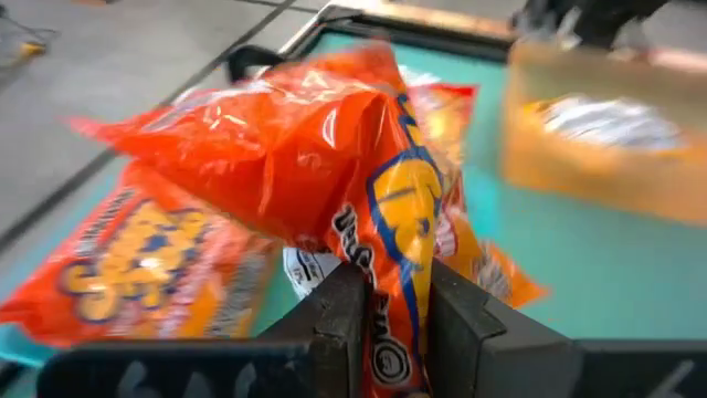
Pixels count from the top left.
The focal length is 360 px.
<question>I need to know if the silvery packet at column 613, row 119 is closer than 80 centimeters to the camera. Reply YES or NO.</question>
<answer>YES.</answer>
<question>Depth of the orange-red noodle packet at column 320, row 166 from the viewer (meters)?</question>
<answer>0.089</answer>
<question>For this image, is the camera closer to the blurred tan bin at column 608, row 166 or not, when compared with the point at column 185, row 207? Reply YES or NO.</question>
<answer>NO.</answer>
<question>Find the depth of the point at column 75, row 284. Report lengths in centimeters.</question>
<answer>18.8</answer>
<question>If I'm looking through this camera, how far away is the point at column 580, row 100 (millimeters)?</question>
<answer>361</answer>
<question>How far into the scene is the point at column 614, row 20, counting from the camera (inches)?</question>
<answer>16.8</answer>
